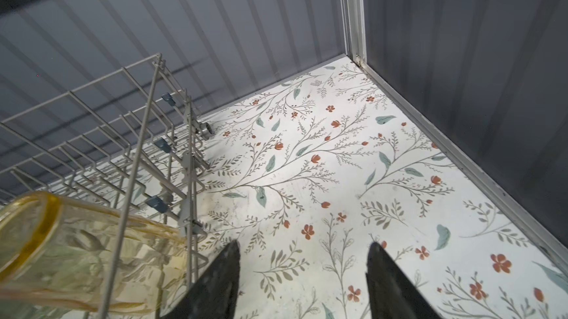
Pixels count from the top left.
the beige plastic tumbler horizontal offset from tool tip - Left 0.165 m
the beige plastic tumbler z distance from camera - 0.146 m
